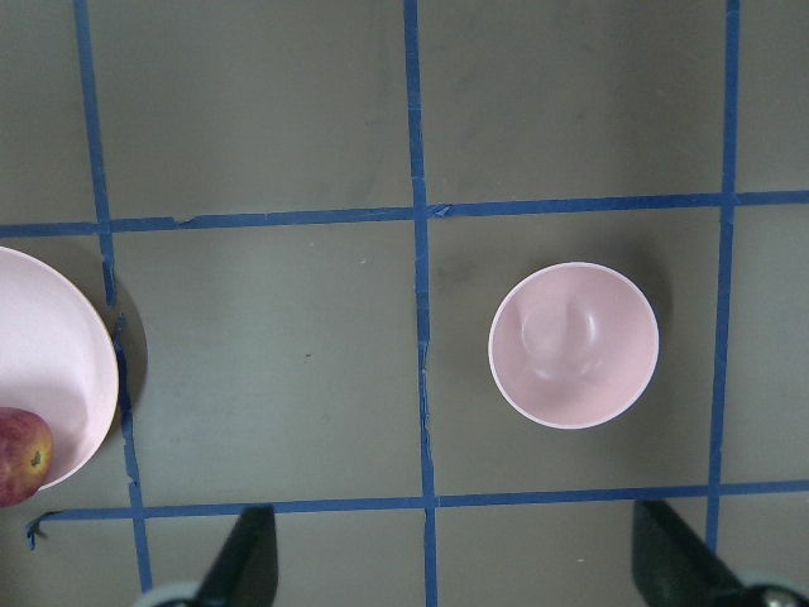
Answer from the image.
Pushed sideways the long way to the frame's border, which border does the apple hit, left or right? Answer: right
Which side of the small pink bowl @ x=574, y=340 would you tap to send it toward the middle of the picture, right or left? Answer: right
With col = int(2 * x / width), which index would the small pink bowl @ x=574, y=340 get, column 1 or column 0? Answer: column 1
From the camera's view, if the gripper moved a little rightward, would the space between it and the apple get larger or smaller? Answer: larger
